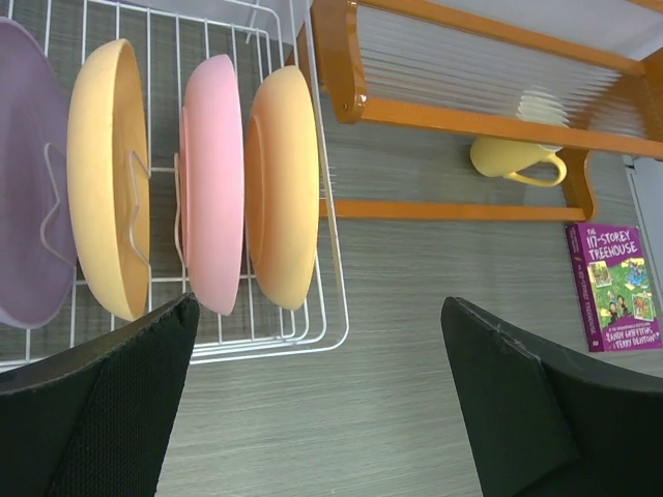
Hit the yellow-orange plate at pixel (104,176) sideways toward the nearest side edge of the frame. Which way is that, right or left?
left

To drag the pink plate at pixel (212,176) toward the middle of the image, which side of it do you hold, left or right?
right

